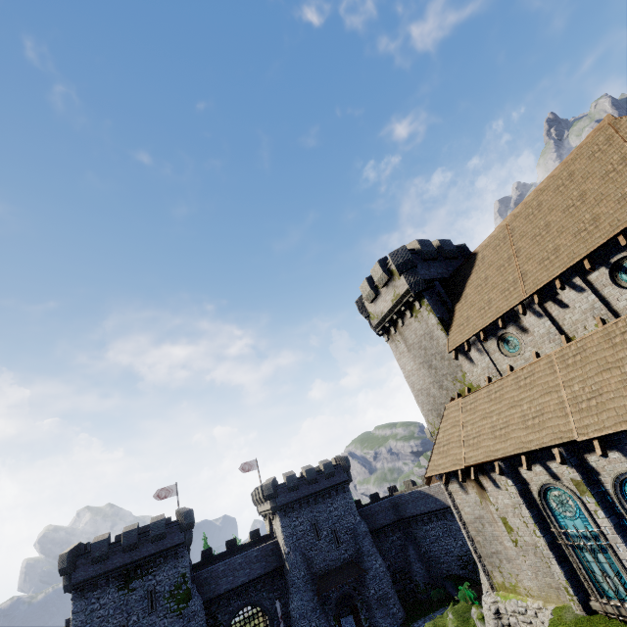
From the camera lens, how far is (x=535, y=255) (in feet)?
51.5

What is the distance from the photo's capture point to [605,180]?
43.7 ft

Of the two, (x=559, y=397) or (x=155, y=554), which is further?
(x=155, y=554)

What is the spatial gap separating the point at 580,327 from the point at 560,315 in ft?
2.93

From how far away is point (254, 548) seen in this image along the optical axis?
130 feet

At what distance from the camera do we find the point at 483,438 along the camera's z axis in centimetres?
1547

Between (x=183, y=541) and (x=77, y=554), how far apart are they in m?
9.40

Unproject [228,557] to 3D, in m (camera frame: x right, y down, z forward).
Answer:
(-10.39, 29.97, 38.44)

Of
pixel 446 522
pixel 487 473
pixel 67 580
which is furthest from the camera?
pixel 446 522

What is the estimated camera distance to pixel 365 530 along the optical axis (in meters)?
38.6

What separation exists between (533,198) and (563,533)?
53.1ft

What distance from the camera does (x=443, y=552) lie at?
37.9m

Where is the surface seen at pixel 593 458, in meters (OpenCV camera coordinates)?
(10.09, 5.21, 11.31)

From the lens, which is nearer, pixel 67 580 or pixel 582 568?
pixel 582 568

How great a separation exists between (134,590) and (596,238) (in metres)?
44.7

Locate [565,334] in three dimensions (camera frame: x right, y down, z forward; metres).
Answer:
(11.53, 0.96, 14.33)

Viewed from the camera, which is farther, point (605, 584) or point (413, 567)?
point (413, 567)

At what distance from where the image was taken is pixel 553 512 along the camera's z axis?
12.9 metres

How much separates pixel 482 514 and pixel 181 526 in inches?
1218

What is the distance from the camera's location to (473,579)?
35.5 meters

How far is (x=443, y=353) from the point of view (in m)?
21.0

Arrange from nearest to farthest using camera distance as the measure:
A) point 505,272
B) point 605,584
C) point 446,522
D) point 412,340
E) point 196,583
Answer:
1. point 605,584
2. point 505,272
3. point 412,340
4. point 196,583
5. point 446,522

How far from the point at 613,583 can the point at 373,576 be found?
3194 centimetres
